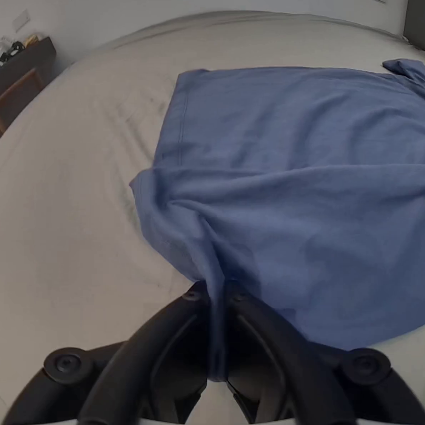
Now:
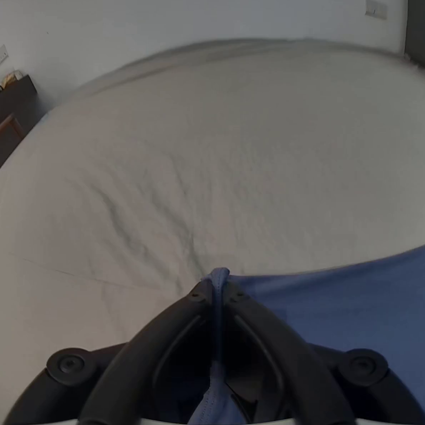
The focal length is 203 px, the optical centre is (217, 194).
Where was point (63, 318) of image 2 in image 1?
[89, 150]
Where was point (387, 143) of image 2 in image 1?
[348, 69]
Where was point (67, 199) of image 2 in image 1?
[100, 96]
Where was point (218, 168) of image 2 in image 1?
[217, 70]
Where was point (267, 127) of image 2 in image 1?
[254, 55]
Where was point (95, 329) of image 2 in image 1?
[116, 146]
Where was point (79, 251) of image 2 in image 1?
[111, 114]
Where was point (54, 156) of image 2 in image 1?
[84, 83]
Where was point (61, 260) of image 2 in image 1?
[94, 122]
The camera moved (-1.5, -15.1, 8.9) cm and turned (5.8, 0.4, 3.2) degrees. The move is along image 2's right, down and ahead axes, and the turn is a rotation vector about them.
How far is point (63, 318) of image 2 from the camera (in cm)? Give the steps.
Match in image 1: (89, 150)
Lens distortion: too large to triangulate
Estimated depth: about 14.1 cm
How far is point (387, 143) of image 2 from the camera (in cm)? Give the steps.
Match in image 1: (348, 69)
Lens distortion: too large to triangulate
Estimated depth: about 22.8 cm
